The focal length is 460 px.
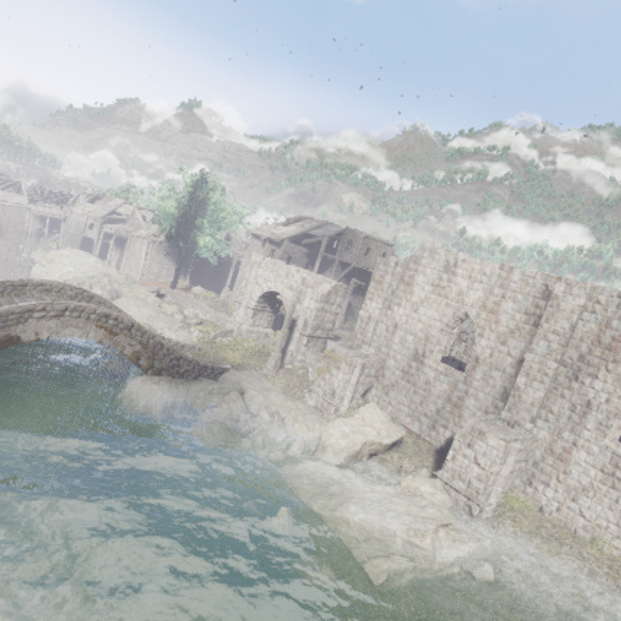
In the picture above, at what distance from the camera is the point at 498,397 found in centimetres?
2257

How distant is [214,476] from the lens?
18.9m

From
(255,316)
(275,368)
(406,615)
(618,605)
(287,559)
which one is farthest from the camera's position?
(255,316)

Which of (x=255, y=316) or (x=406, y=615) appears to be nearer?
(x=406, y=615)

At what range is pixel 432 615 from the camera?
14.4 metres

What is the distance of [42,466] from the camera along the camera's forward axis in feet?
53.2

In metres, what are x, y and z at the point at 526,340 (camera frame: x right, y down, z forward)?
(9.78, 1.45, 22.15)

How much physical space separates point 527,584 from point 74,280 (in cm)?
3654

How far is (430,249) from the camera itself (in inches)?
1028

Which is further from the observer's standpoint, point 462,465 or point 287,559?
point 462,465

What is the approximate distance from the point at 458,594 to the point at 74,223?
2498 inches

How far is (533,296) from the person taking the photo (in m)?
22.2

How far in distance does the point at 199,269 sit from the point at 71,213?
21898mm

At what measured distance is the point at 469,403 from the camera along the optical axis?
2348 cm

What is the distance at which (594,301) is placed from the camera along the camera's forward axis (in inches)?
810

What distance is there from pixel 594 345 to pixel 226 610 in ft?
57.4

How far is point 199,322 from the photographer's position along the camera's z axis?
119 ft

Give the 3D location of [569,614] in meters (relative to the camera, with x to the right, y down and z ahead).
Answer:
(8.47, 10.06, 15.71)

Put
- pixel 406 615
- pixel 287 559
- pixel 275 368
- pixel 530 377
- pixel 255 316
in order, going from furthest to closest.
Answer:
1. pixel 255 316
2. pixel 275 368
3. pixel 530 377
4. pixel 287 559
5. pixel 406 615

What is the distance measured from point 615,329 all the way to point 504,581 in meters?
10.8

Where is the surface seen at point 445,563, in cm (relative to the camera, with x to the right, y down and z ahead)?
(473, 906, 1666)

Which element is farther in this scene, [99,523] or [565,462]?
[565,462]

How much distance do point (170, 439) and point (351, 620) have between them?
1114 centimetres
